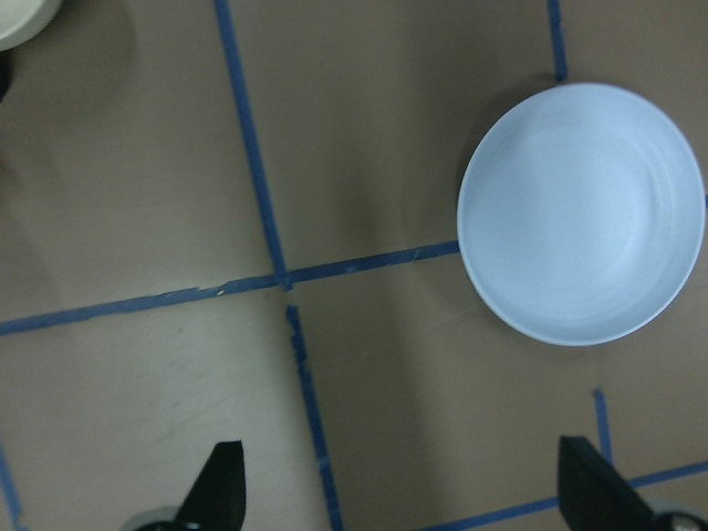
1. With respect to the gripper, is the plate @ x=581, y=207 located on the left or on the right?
right
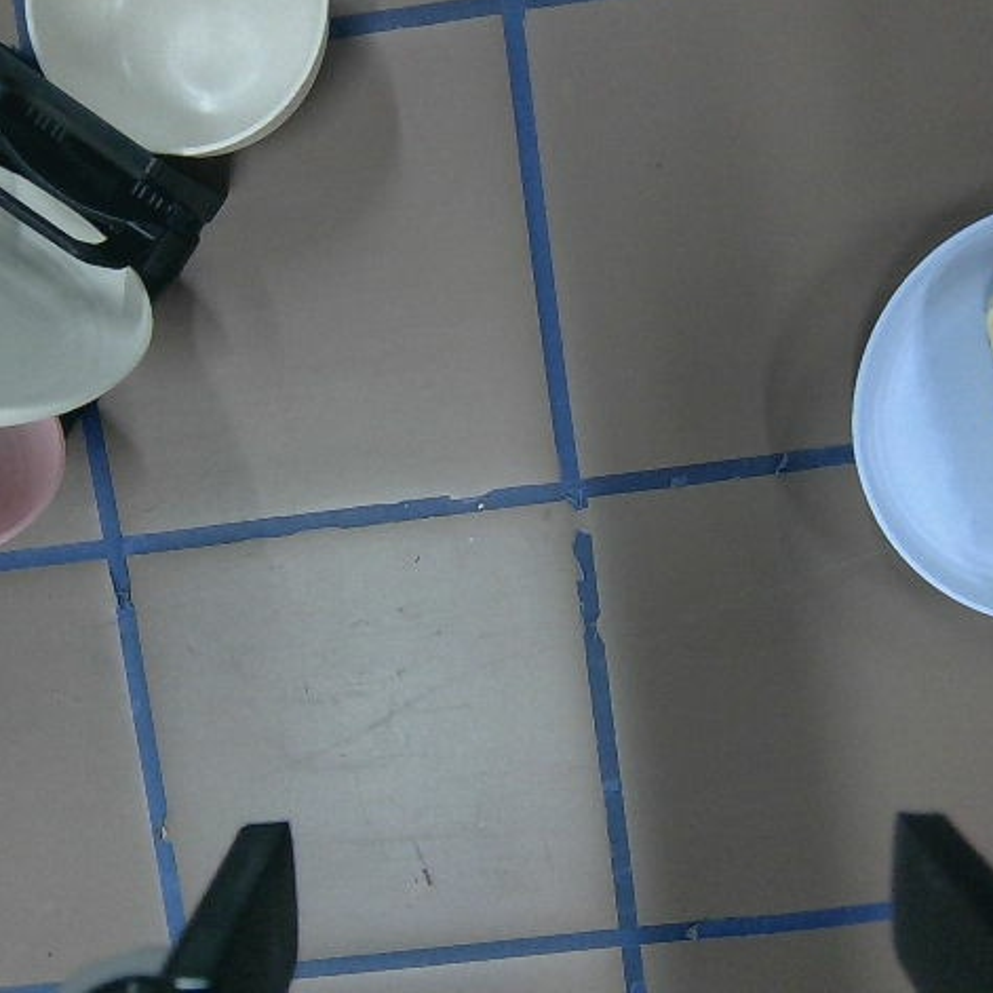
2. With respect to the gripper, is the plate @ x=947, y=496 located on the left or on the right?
right
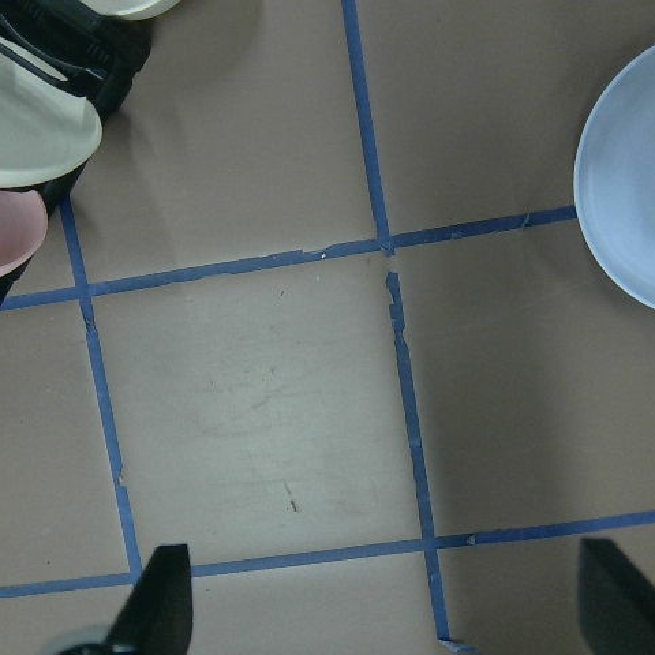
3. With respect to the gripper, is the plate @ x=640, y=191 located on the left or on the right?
right
